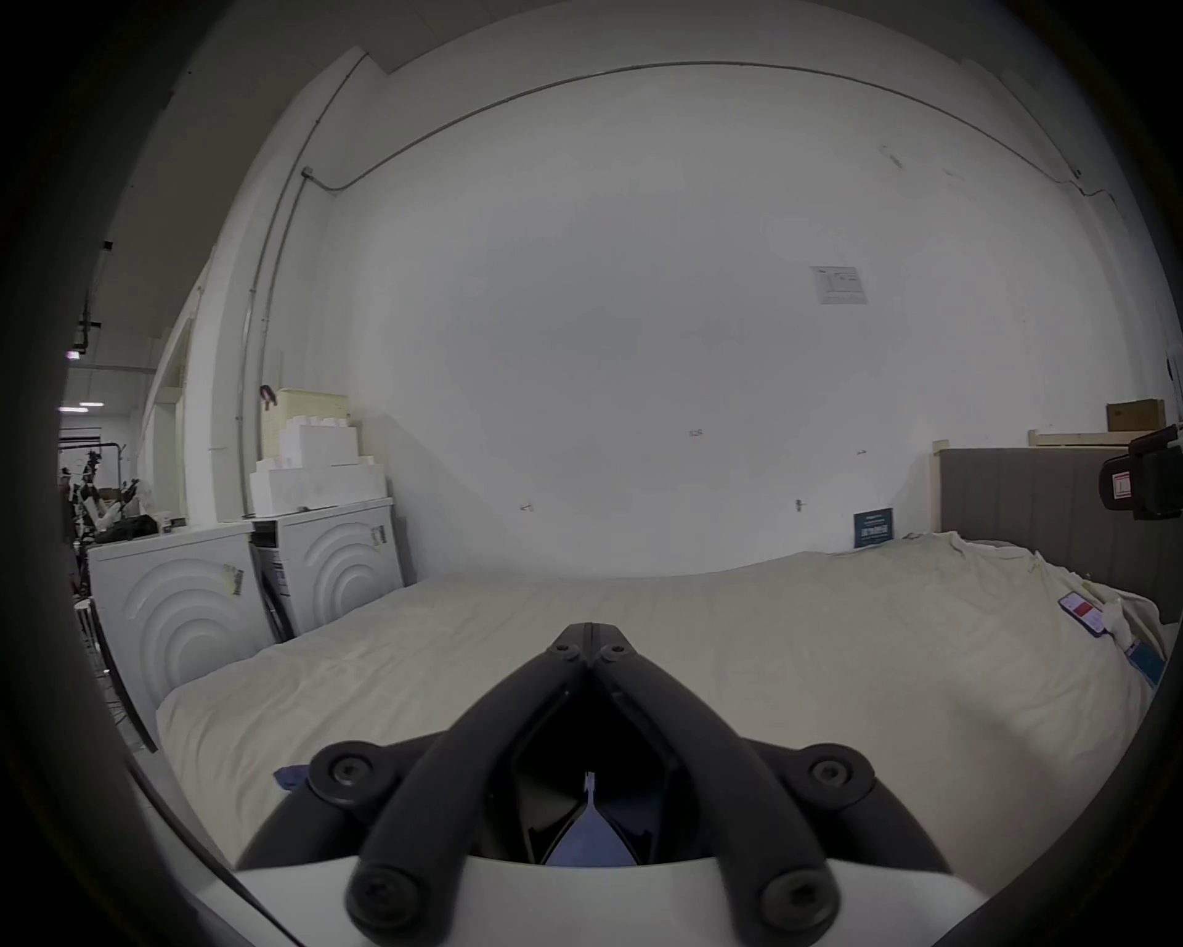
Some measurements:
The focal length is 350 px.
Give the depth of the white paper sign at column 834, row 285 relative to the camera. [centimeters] 98.4
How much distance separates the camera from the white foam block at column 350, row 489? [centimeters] 115.4
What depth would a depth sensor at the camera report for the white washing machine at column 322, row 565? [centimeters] 92.7
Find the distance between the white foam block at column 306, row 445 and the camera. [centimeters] 95.9
